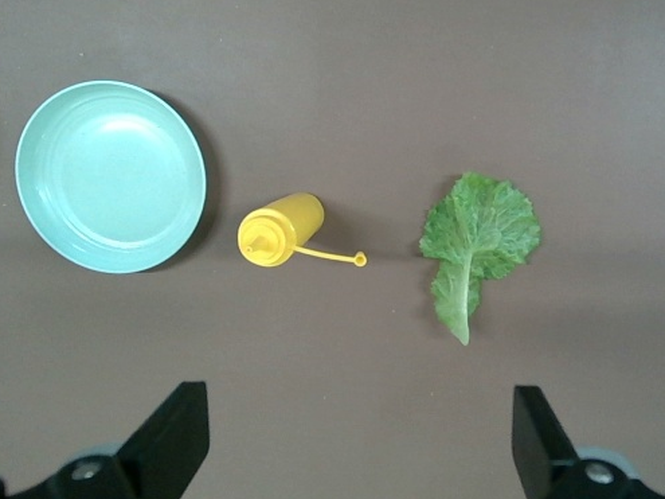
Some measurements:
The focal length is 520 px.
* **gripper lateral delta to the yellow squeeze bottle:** left 3.2 inches
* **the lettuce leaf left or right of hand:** right
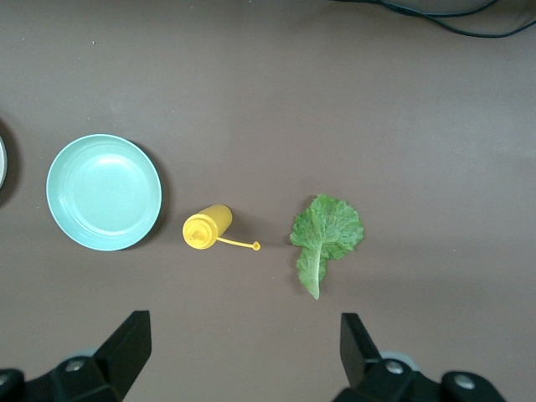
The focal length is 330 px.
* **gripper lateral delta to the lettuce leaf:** right 4.5 inches
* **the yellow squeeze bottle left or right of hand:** left
